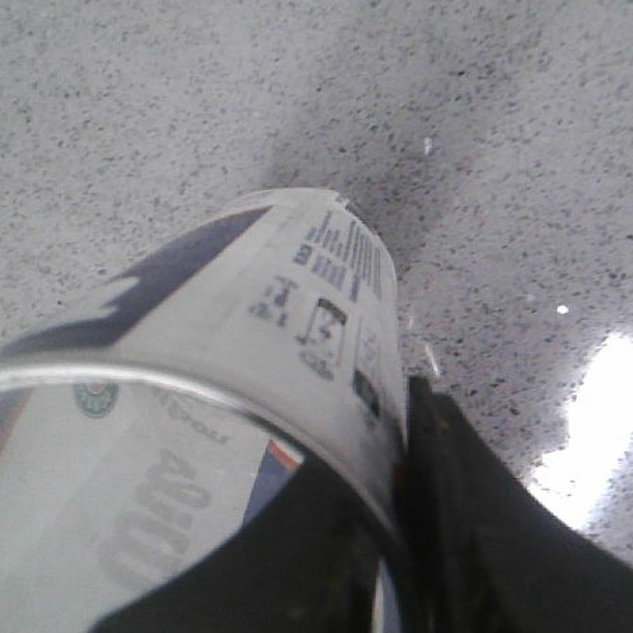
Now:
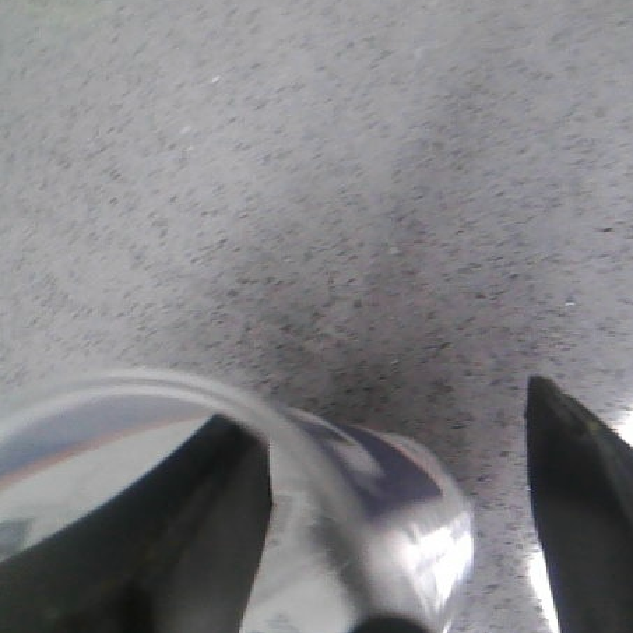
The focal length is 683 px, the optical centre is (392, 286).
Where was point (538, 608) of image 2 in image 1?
hidden
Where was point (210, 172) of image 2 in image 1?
[70, 54]
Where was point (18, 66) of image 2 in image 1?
out of view
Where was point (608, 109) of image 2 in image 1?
out of view
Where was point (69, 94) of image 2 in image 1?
out of view
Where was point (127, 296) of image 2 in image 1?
out of view
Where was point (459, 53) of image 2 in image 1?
out of view
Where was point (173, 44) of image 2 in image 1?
out of view
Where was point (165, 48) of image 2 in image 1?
out of view
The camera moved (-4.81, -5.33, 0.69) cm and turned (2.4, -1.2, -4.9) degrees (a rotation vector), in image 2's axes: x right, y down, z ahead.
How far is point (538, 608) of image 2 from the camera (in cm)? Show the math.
Same point in image 1: hidden, so can't triangulate
Estimated depth ≈ 27.1 cm
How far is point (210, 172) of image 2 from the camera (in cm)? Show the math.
Same point in image 1: (70, 54)
Lens distortion: small
Without the rotation = (70, 54) rotated by (-2.4, 1.2, 4.9) degrees = (111, 62)
Disparity in y = 62 − 172 = -110 px
Pixels from centre = 62 − 286 = -224 px
Depth = (focal length × move down − pixels from centre × move ahead) / disparity = (683 × (-5.33) − (-224) × 0.69) / (-110) = (-3640.39 − (-154.56)) / (-110) = -3485.83 / (-110) = 31.7 cm
